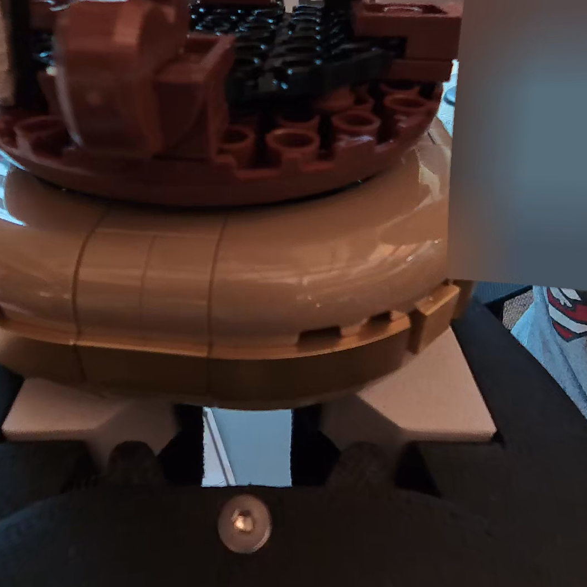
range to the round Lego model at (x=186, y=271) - 0.052 metres.
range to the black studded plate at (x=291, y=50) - 0.064 metres.
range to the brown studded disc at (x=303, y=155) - 0.052 metres.
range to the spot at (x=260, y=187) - 0.052 metres.
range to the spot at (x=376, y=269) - 0.056 metres.
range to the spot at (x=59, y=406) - 0.069 metres.
